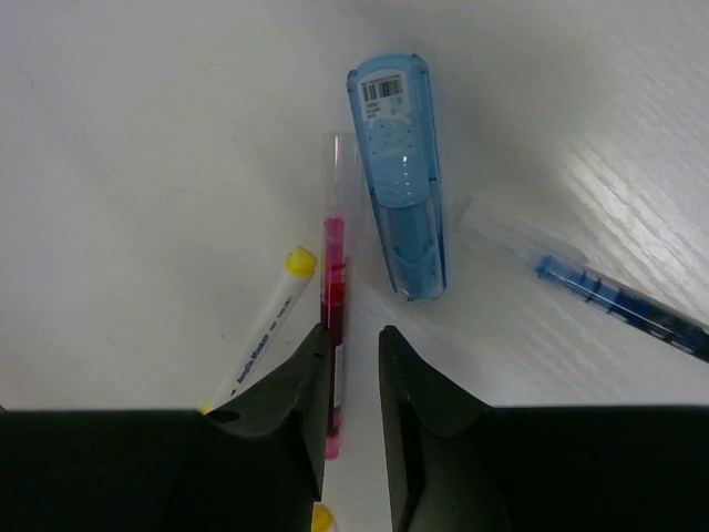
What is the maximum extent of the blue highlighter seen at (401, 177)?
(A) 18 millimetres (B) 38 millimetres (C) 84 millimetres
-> C
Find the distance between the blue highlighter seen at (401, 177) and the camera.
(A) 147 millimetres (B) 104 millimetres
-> A
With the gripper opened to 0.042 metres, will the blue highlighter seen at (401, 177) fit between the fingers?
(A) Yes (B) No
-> A
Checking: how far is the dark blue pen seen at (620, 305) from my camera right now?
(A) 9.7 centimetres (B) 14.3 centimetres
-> B
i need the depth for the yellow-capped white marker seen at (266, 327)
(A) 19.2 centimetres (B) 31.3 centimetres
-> A
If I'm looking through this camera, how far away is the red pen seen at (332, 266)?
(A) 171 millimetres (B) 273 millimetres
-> A
